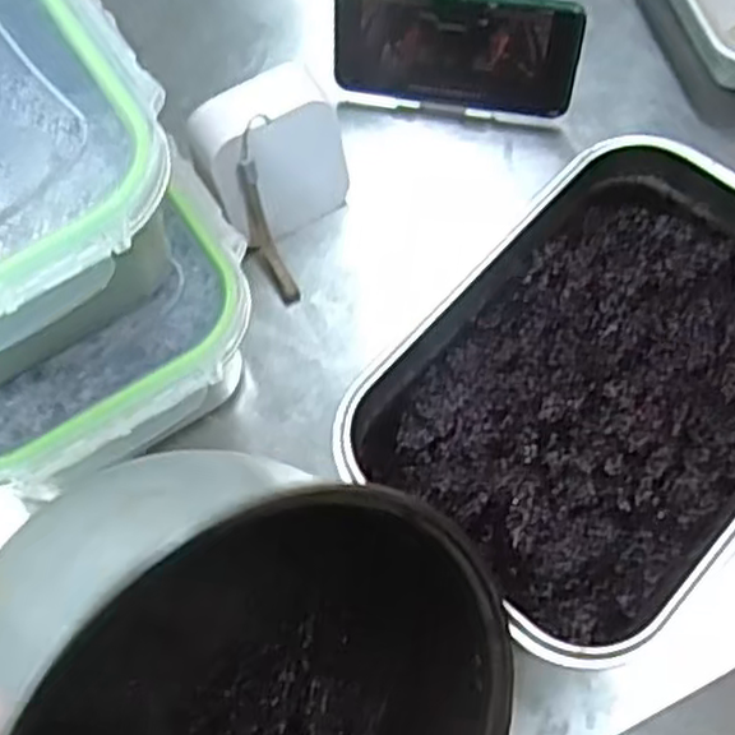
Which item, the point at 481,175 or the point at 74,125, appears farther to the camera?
the point at 481,175

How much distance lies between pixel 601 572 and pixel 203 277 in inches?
10.44

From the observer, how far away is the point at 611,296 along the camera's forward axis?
1.730ft

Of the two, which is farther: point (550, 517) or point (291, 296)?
point (291, 296)

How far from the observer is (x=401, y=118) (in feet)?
2.213

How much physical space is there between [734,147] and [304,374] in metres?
0.343

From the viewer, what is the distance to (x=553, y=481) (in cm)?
48.5

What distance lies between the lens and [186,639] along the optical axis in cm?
44.4

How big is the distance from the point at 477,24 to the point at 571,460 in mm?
304

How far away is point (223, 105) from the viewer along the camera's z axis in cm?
56.4

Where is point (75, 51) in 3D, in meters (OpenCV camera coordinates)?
(-0.139, -0.150, 0.442)

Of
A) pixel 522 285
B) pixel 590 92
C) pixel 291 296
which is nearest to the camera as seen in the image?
pixel 522 285

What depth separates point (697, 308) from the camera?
536 mm

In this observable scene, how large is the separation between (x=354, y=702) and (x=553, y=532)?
136 mm

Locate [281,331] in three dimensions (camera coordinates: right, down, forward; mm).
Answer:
(-57, -24, 603)

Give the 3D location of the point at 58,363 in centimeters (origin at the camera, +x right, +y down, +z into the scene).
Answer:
(-16.1, -0.2, 47.8)

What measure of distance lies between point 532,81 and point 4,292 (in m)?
0.397

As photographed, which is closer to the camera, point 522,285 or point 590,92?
point 522,285

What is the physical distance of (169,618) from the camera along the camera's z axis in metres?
0.439

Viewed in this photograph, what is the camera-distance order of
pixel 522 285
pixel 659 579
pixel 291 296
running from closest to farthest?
pixel 659 579
pixel 522 285
pixel 291 296

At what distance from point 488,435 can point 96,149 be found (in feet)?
0.805

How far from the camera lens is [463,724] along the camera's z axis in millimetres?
421

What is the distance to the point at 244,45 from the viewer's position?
710 mm
